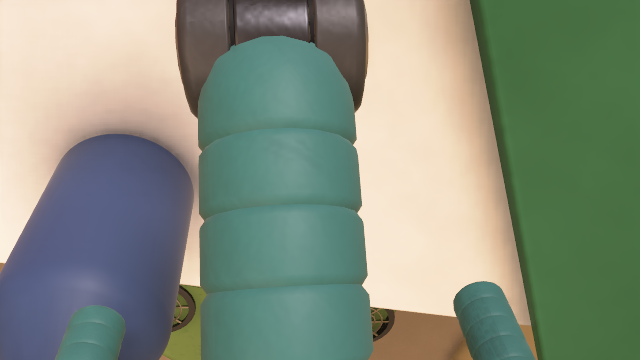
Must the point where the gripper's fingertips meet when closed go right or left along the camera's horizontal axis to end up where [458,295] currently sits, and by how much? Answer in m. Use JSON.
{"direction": "right", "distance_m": 0.044}

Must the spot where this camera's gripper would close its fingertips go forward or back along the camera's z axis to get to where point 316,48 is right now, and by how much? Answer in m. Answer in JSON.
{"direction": "back", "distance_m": 0.086}

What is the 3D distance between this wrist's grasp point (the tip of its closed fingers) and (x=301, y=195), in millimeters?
91

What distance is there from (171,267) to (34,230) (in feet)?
0.144

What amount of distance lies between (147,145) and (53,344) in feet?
0.287

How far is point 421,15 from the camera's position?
0.203 metres

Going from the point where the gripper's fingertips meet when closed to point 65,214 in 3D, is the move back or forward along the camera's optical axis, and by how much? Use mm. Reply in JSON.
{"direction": "forward", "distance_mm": 46}

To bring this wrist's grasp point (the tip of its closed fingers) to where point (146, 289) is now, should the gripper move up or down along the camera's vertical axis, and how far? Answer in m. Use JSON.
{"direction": "down", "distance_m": 0.023}

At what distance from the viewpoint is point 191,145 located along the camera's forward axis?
0.228 metres

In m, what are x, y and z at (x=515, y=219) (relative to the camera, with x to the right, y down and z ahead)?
(0.088, 0.018, 0.251)

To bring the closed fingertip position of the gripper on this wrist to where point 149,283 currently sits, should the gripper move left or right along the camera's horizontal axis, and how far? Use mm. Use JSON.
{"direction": "left", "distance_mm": 45}

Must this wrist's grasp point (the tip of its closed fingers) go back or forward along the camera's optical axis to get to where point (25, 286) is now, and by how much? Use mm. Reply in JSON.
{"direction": "forward", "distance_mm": 25}

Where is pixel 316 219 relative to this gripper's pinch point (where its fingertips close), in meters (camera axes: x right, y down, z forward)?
(0.008, -0.007, -0.091)

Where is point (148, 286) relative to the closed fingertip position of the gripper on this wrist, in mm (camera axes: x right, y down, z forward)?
(-45, 22, 38)

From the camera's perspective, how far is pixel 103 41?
0.200m

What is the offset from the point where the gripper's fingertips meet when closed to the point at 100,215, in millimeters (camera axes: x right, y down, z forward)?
(-63, 1, 47)

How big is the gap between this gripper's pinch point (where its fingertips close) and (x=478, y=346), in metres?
0.055

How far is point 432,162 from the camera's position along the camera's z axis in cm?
24.2

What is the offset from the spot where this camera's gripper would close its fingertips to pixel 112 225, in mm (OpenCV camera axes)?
(-58, 4, 45)

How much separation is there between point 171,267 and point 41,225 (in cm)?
4.3
